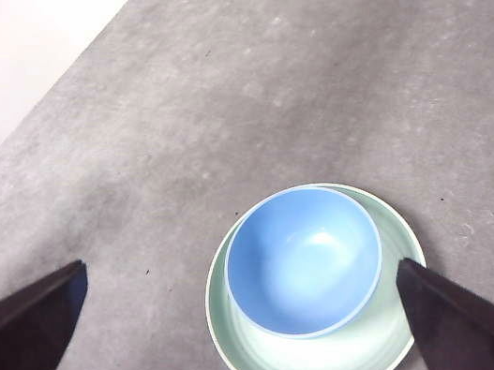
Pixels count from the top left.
Lateral offset direction of the bowl seen at 302,260 relative to the TCP: left or right?
Right.
